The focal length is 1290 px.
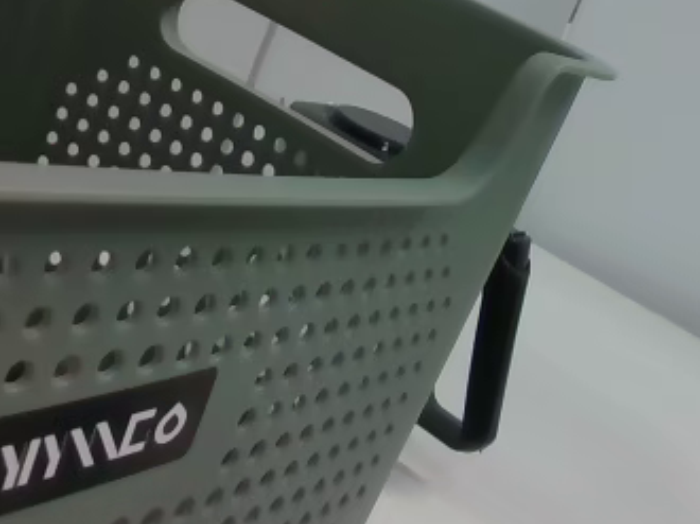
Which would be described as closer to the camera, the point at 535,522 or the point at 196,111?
the point at 196,111

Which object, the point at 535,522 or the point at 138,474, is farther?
the point at 535,522

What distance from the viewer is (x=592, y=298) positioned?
2.987 feet

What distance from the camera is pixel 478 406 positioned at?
1.686ft

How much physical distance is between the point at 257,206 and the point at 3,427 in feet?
0.188

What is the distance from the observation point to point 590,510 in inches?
22.58

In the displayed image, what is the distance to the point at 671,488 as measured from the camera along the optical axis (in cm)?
63.6

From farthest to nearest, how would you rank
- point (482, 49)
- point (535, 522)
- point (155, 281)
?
point (535, 522) > point (482, 49) > point (155, 281)

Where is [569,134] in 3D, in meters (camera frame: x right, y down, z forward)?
(0.170, -0.099, 0.990)

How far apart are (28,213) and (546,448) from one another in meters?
0.454

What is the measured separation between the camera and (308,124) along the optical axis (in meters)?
0.447

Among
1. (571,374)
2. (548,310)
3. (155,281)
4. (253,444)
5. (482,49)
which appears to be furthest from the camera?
(548,310)

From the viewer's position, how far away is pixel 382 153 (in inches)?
20.10

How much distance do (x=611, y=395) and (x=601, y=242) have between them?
0.280 meters

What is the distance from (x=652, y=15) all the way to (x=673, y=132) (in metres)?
0.089

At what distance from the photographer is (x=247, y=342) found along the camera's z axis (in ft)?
0.917

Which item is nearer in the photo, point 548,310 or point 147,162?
point 147,162

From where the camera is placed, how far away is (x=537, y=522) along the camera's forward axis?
0.541 meters

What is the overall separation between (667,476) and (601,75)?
0.355 metres

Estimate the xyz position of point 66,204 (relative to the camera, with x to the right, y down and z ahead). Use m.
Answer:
(-0.043, -0.009, 0.201)

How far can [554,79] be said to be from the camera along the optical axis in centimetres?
31.9

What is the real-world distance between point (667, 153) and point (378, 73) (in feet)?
1.901

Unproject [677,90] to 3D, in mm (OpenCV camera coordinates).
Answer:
(244, -128, 944)
